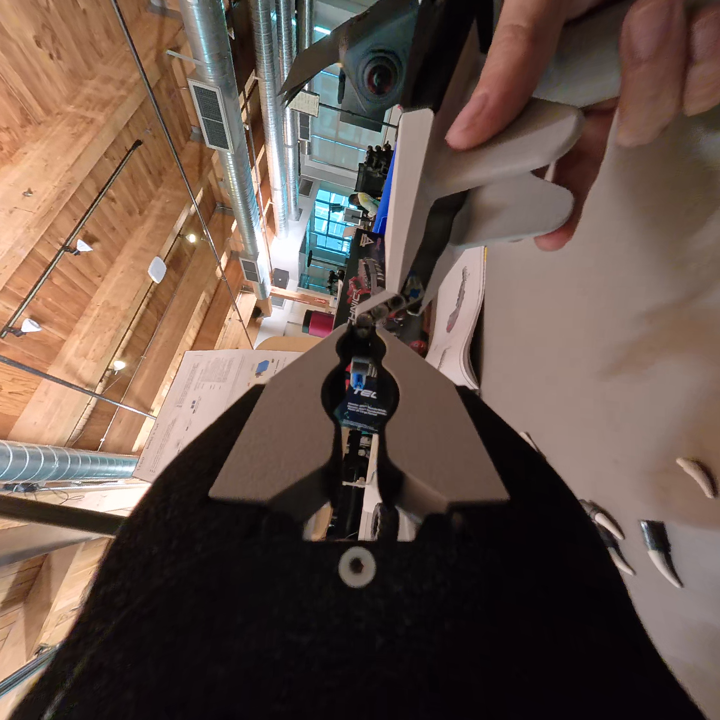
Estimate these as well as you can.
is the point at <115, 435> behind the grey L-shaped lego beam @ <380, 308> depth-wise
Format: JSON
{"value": true}
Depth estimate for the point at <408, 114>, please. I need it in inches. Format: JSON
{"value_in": 4}
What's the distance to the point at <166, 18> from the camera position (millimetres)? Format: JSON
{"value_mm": 3079}
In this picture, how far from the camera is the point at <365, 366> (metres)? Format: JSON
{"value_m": 0.14}
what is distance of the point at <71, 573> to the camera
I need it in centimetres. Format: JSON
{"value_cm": 342}
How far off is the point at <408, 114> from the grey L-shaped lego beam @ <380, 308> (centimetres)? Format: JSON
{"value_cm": 7}
